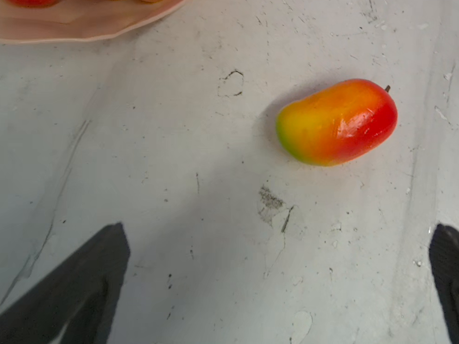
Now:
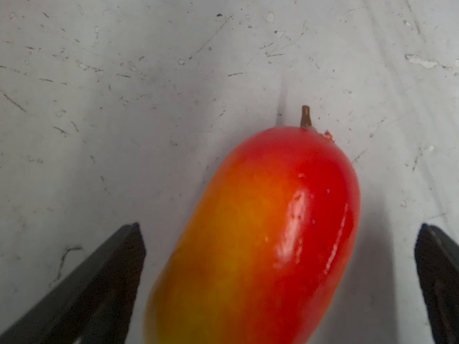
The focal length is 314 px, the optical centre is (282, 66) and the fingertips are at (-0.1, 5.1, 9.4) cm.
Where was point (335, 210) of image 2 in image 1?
[381, 126]
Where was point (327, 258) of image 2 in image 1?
[368, 138]
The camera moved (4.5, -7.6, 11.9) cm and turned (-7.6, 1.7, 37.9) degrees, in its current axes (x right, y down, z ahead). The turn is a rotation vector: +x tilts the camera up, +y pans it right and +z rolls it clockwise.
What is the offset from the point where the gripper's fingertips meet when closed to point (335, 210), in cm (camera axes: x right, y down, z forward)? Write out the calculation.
In image 1: (381, 126)
Lens distortion: small
With the camera's turn undone = (381, 126) rotated by (7.6, -1.7, -37.9) degrees = (374, 17)
Shift in y = 17 - 210 = -193 px
Pixels from centre = 17 - 66 = -49 px
Depth = (focal length × move down - pixels from centre × move ahead) / shift = (314 × (-7.6) - (-49) × 11.9) / (-193) = (-2386.4 - (-583.1)) / (-193) = -1803.3 / (-193) = 9.3 cm
Right of the camera ≈ 1.6 cm
Down from the camera ≈ 4.0 cm
From the fingertips = (right, down, depth) - fingertips = (1.6, 4.0, 9.3) - (-0.1, 5.1, 9.4) = (1.7, -1.1, -0.1) cm
Is that point where the fingertips would close? yes
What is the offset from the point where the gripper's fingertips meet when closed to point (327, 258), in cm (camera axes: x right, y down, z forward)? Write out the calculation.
In image 1: (368, 138)
Lens distortion: small
With the camera's turn undone = (368, 138) rotated by (7.6, -1.7, -37.9) degrees = (370, 34)
Shift in y = 34 - 258 = -224 px
Pixels from centre = 34 - 66 = -32 px
Depth = (focal length × move down - pixels from centre × move ahead) / shift = (314 × (-7.6) - (-32) × 11.9) / (-224) = (-2386.4 - (-380.8)) / (-224) = -2005.6 / (-224) = 9.0 cm
Right of the camera ≈ 1.3 cm
Down from the camera ≈ 5.1 cm
From the fingertips = (right, down, depth) - fingertips = (1.3, 5.1, 9.0) - (-0.1, 5.1, 9.4) = (1.4, 0.0, -0.4) cm
Is that point where the fingertips would close? yes
